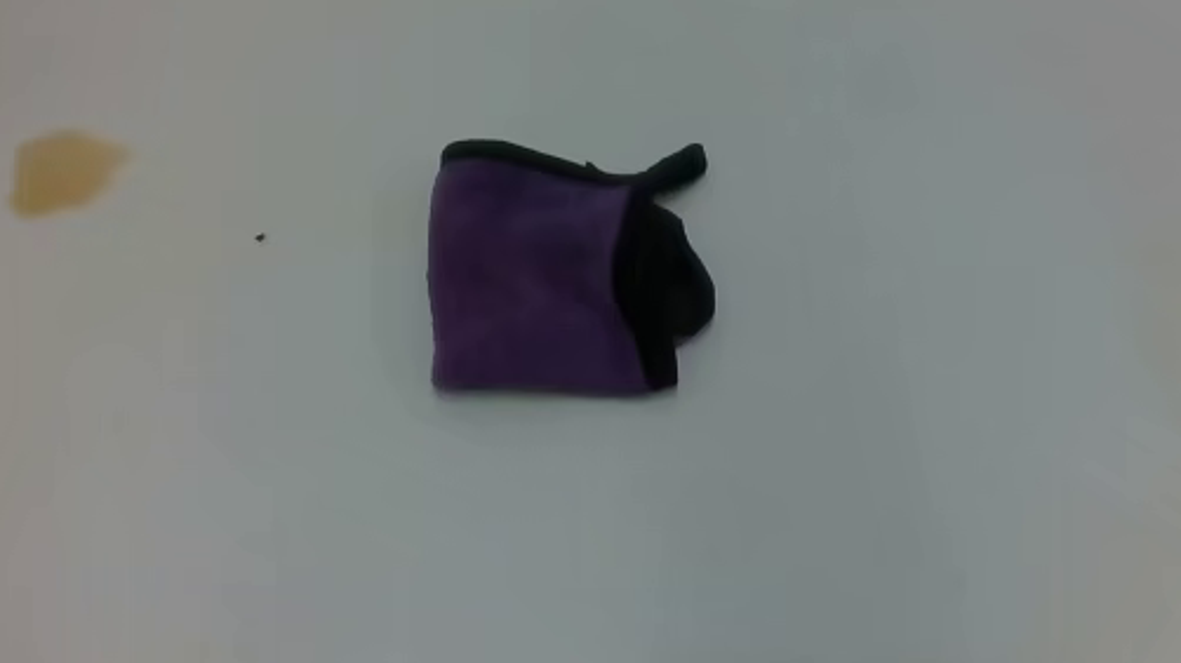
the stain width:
4.8 centimetres.
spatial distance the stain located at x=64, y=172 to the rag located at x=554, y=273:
21.6 centimetres.
